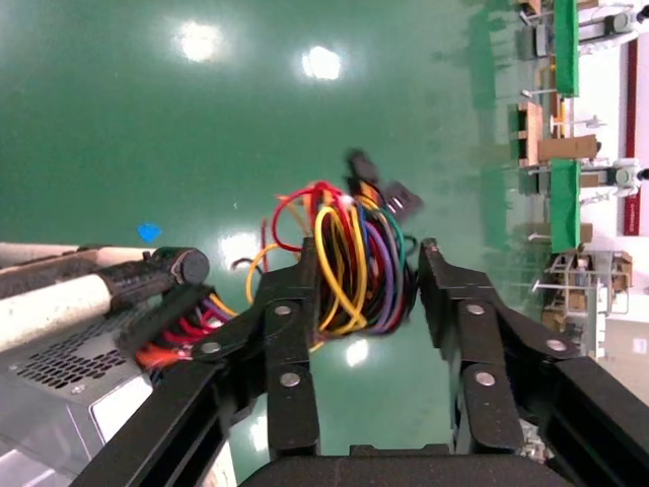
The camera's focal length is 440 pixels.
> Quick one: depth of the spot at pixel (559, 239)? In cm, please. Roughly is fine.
It's roughly 351 centimetres from the lens.
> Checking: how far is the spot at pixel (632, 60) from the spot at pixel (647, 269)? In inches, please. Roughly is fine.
71 inches
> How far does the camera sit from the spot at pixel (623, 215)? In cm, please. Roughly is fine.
It's 384 centimetres away.
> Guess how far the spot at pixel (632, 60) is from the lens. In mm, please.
3533 millimetres, roughly.
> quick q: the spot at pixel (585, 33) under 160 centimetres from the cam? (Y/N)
N.
